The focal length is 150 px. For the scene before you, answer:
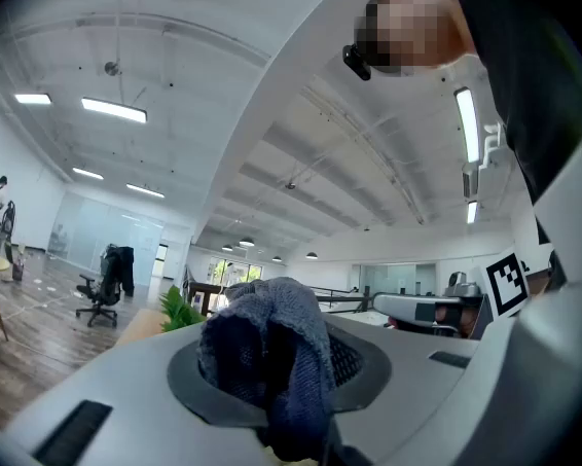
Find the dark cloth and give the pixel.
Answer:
(262, 356)

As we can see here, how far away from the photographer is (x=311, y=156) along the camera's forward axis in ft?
10.144

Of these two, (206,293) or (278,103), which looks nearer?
(278,103)

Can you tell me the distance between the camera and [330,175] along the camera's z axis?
3475 mm

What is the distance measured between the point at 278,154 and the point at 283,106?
254.3 cm

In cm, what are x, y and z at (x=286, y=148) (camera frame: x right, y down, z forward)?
(-7.0, -161.7, 278.0)

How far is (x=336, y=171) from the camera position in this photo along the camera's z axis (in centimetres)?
338.7

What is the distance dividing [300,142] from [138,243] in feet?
18.163

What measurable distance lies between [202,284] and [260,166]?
316.1 centimetres

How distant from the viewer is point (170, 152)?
9.810 feet

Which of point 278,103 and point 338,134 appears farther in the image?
point 338,134

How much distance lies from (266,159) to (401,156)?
2.798m

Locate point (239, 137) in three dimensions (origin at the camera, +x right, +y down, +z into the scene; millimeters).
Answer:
(-384, -737, 1045)

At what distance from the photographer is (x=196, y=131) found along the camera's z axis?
247.3 cm

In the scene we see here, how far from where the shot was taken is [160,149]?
111.70 inches

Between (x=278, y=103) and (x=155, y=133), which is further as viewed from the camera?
(x=155, y=133)

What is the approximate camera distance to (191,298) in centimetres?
112.0

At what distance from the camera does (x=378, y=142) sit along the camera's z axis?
90.87 inches
